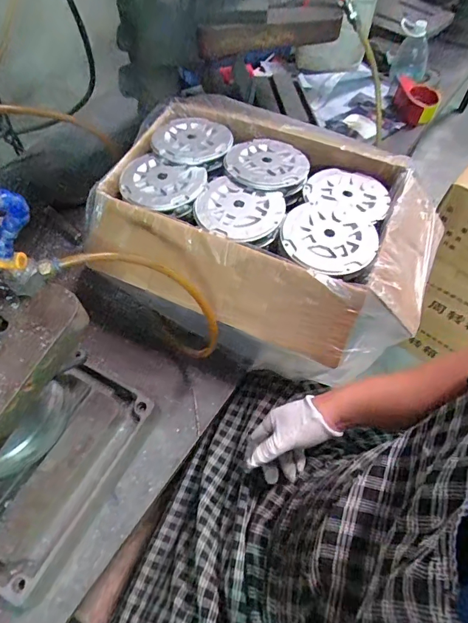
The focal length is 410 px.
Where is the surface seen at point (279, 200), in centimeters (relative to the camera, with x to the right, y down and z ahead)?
(7.1, -17.3, 63.2)

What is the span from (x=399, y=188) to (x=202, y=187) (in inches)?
12.23

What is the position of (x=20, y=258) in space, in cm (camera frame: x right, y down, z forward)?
(-20.5, -5.0, 39.0)

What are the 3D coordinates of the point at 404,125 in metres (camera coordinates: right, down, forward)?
(0.421, -0.459, 1.005)

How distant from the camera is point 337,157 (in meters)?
0.668

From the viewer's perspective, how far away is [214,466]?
655 millimetres

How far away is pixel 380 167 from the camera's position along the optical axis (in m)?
0.652

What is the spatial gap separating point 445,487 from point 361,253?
0.375 metres

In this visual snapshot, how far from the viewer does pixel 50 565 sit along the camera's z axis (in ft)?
1.744

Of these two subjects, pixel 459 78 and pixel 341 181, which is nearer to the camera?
pixel 341 181

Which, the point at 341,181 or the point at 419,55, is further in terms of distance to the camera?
the point at 419,55

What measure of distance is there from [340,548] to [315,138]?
2.011 ft

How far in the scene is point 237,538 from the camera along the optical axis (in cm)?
51.6

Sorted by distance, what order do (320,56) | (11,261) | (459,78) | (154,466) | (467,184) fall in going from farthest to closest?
(459,78) → (320,56) → (467,184) → (154,466) → (11,261)

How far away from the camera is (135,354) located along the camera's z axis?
2.382 feet

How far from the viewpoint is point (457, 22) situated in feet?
4.314

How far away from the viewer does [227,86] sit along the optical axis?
0.989 m

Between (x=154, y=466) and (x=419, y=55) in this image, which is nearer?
(x=154, y=466)

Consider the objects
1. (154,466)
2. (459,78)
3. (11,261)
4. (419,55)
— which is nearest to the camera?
(11,261)

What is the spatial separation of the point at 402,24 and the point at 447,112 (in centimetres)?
83.5

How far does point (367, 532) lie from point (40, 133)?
1018 mm

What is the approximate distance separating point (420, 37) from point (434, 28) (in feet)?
0.751

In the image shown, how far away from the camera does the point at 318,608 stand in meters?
0.308
